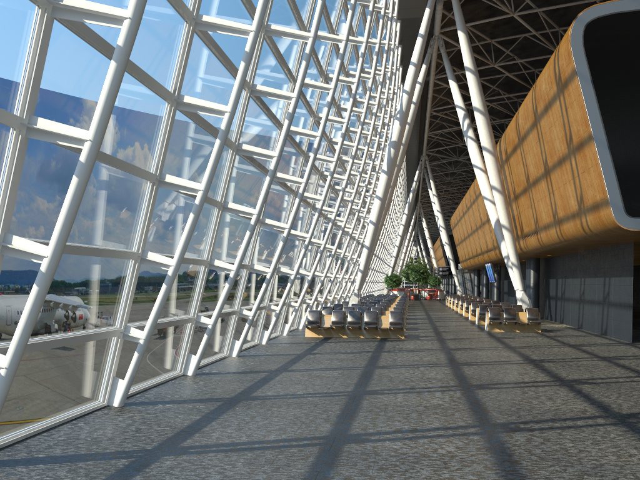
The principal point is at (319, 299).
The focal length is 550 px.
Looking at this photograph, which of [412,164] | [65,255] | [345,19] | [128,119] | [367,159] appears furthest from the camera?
[412,164]

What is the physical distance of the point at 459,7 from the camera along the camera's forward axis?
22.2 meters

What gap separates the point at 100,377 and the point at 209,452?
280cm

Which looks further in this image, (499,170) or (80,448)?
(499,170)

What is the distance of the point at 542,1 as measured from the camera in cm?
3080

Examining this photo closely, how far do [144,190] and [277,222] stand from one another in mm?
5590

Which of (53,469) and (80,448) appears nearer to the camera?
(53,469)

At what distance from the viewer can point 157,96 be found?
731 centimetres

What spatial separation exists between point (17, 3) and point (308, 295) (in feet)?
58.9

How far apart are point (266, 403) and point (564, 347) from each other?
1054cm

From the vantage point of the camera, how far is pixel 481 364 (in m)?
12.1

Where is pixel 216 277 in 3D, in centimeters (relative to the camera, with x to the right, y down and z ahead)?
(-213, -47, 1132)

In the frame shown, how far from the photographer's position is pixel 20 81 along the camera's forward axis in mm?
4999

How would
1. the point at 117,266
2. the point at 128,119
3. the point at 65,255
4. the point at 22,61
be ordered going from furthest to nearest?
the point at 117,266
the point at 128,119
the point at 65,255
the point at 22,61

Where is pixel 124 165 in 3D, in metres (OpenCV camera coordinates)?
(-2.43, -1.67, 6.84)

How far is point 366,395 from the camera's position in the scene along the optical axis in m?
8.77

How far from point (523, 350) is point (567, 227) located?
4816 mm

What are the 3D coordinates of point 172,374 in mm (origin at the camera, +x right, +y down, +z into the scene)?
(-2769, 1397, 10366)

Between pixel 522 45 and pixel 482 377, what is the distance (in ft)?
110

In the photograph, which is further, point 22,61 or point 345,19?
point 345,19

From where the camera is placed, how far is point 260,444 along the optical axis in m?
6.10

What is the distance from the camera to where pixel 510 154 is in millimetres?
21864

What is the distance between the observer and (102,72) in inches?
240
